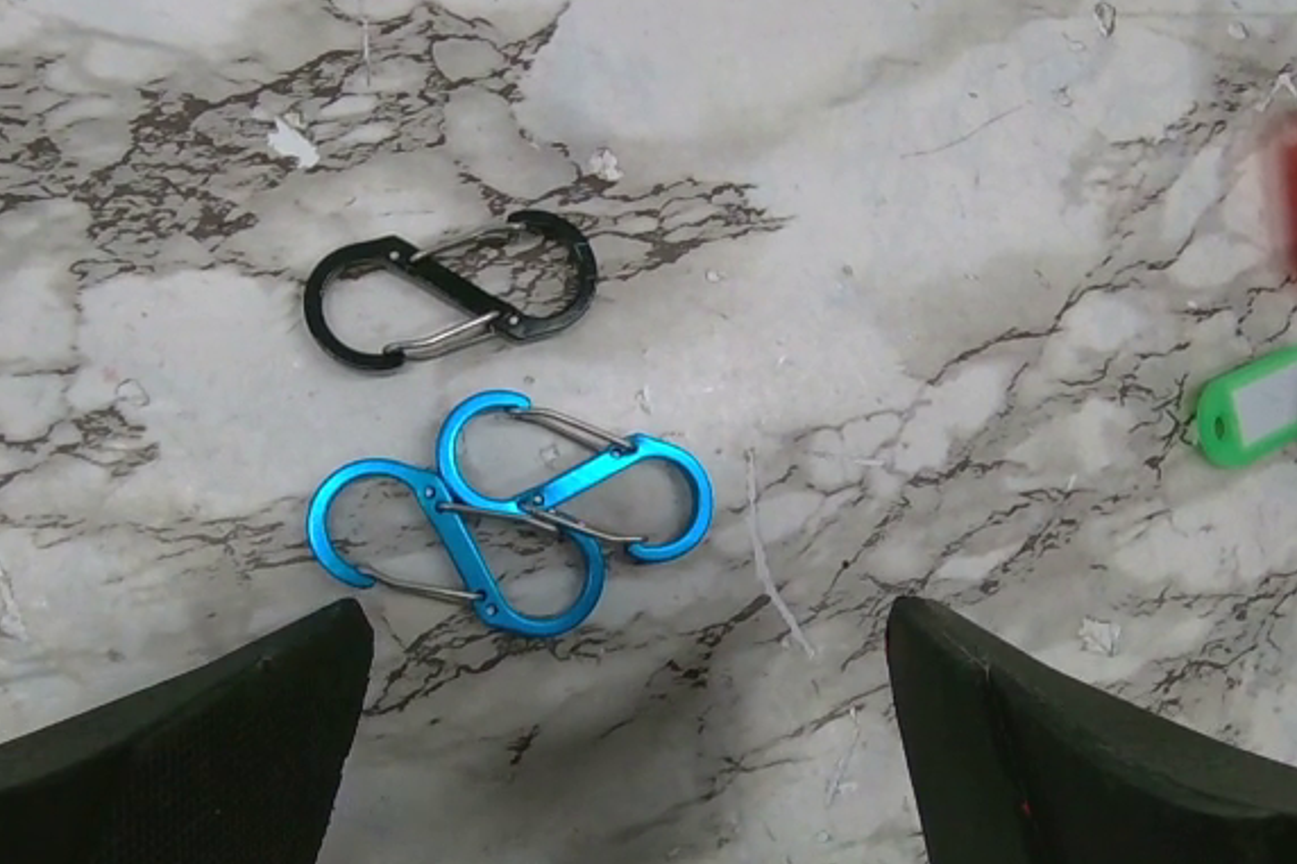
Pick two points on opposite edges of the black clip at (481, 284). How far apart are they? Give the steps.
Physical span: about 5.1 cm
Edge pixels: (306, 320), (595, 261)
Span in the image = sqrt((595 - 306)^2 + (320 - 261)^2) = 295 px
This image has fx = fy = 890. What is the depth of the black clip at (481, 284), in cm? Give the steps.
Distance = focal length * physical span / span in the image = 890 * 5.1 / 295 = 15.4 cm
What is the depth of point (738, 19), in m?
0.18
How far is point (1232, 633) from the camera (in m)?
0.21
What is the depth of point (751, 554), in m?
0.17
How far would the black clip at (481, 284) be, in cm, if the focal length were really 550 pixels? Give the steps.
Distance = focal length * physical span / span in the image = 550 * 5.1 / 295 = 9.5 cm
